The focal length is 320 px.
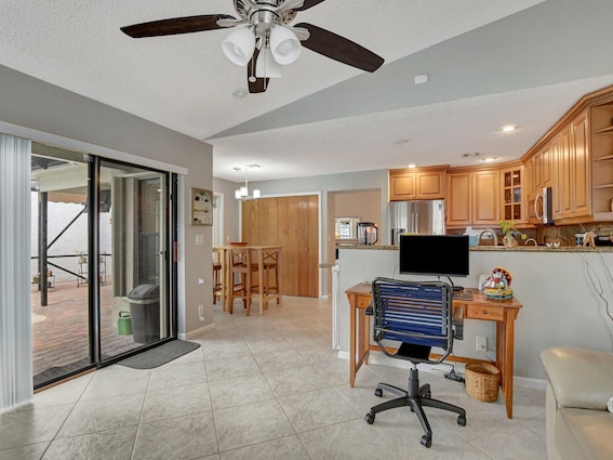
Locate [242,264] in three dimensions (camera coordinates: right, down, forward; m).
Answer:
(-1.03, 0.56, 5.19)

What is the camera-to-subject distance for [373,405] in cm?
231

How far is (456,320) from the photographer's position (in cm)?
212

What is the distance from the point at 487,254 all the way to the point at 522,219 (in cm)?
246

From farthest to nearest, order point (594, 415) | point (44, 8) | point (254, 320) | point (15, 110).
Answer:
point (254, 320), point (15, 110), point (44, 8), point (594, 415)

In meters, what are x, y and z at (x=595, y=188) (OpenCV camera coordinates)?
(2.33, -0.33, 2.52)

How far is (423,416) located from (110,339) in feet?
9.84

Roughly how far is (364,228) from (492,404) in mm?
1885

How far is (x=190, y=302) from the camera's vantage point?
385 centimetres

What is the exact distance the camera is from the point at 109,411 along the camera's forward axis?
2.27 meters

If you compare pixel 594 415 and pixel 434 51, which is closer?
pixel 594 415

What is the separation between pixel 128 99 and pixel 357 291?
8.79ft

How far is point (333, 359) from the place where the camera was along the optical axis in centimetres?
313

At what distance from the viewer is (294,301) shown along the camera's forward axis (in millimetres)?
5847

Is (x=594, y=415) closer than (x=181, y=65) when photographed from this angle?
Yes

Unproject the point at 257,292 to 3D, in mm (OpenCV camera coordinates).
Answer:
(-771, 998, 5103)

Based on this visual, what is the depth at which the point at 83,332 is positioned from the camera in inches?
118

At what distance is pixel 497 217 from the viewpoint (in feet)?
16.1

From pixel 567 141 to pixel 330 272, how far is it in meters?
4.09

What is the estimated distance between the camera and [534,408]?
2.23 m

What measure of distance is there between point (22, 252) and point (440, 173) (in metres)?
5.07

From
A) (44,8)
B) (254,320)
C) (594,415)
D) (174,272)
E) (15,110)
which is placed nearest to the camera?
(594,415)
